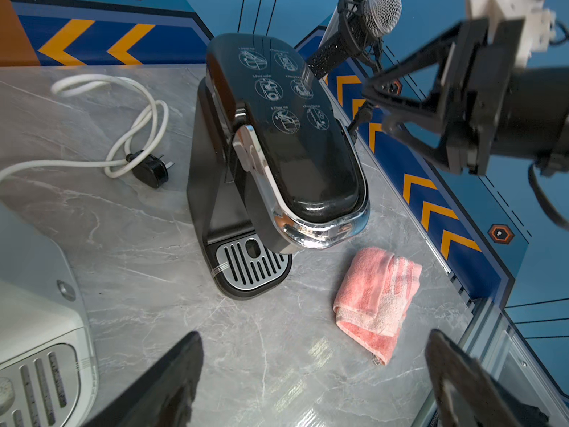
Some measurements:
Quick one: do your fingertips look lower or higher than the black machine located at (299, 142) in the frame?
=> The fingertips are lower in the frame.
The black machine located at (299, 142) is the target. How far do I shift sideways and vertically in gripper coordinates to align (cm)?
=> To center the black machine located at (299, 142) on the tool axis, the gripper moves 1.3 cm left and 4.3 cm up.
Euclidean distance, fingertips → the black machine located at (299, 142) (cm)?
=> The separation between the fingertips and the black machine located at (299, 142) measures 13.4 cm.
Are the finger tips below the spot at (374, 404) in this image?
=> No.
